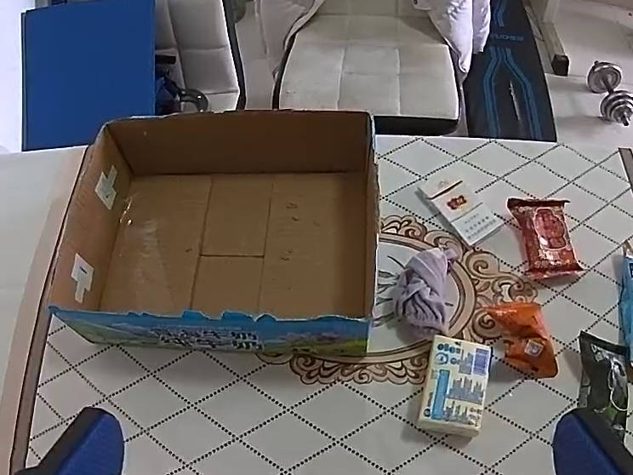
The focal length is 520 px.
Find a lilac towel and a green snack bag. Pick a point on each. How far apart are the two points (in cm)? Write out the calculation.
Lilac towel: pixel (420, 287), depth ≈ 53.1 cm
Green snack bag: pixel (600, 360), depth ≈ 49.3 cm
Difference in the image plane ≈ 20.7 cm
Depth difference = 53.1 − 49.3 = 3.8 cm
Straight-line distance = √(difference in the image plane² + depth difference²) = √(20.7² + 3.8²) = 21.0 cm
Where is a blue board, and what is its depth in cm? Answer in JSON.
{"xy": [85, 53], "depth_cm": 90.6}
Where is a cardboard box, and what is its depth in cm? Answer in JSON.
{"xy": [208, 229], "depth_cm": 60.8}
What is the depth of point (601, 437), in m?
0.10
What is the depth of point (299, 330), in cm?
46.2
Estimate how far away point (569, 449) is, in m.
0.10
